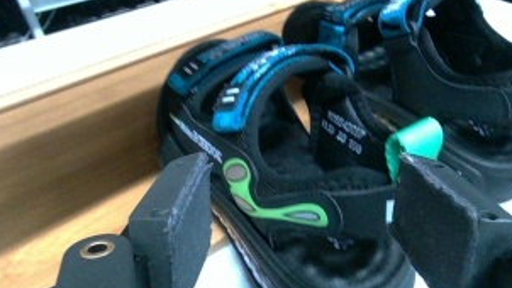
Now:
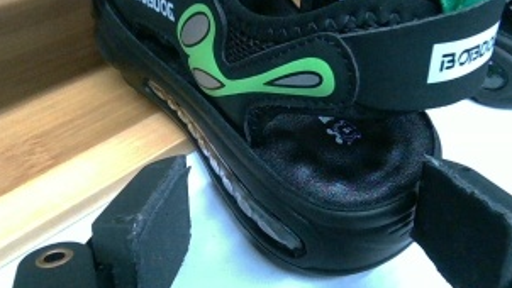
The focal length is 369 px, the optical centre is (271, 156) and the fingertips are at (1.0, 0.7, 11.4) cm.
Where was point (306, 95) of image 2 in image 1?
[310, 224]
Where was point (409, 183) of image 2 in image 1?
[387, 279]
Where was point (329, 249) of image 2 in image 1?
out of view
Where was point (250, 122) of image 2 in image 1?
[273, 235]
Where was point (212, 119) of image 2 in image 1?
[246, 228]
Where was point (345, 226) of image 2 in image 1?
out of view
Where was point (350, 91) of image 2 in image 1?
[337, 226]
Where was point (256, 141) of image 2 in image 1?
[277, 247]
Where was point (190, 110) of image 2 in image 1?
[230, 220]
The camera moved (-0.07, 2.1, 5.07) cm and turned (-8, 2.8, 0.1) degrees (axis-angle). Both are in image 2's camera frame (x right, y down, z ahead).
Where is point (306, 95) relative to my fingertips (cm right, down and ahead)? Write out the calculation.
In image 1: (310, 224)
Lens distortion: small
Corrected for the turn = (310, 224) rotated by (8, -2.8, -0.1) degrees = (291, 172)
Parallax in y = 172 - 95 = 77 px
Pixels from centre = 172 - 156 = 16 px
Depth = (focal length * move down - pixels from centre * move ahead) / parallax = (369 * 2.1 - 16 * 5.07) / 77 = (774.9 - 81.12) / 77 = 693.78 / 77 = 9.0 cm
Right of the camera = (x - centre x) * depth / focal length = (306 - 271) * 9.0 / 369 = 0.9 cm
Down from the camera = (y - centre y) * depth / focal length = (95 - 156) * 9.0 / 369 = -1.5 cm
From the fingertips = (right, down, depth) - fingertips = (0.9, -1.5, 9.0) - (1.0, 0.7, 11.4) = (-0.1, -2.2, -2.4) cm
Between the fingers? no
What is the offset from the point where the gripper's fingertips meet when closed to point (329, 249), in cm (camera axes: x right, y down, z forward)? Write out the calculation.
In image 1: out of view, so can't triangulate
Depth ≈ 10.7 cm
Right of the camera = (x - centre x) * depth / focal length = (329 - 271) * 10.7 / 369 = 1.7 cm
Down from the camera = (y - centre y) * depth / focal length = (249 - 156) * 10.7 / 369 = 2.7 cm
From the fingertips = (right, down, depth) - fingertips = (1.7, 2.7, 10.7) - (1.0, 0.7, 11.4) = (0.7, 2.0, -0.7) cm
Between the fingers? maybe
